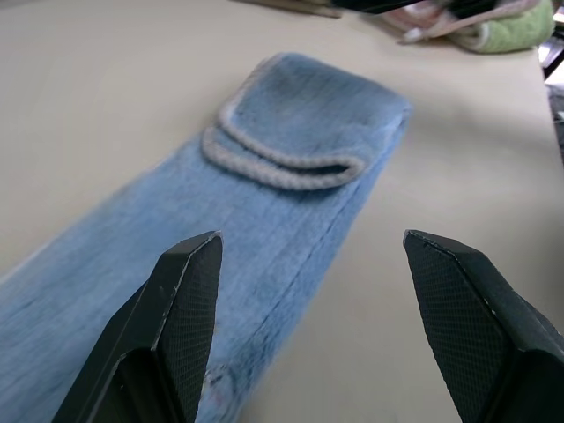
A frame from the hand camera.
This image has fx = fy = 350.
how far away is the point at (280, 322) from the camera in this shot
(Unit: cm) 14.8 centimeters
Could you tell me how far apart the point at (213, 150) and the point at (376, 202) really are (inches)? 4.2 inches
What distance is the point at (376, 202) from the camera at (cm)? 21.3 centimeters
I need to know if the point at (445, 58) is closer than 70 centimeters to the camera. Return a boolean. true
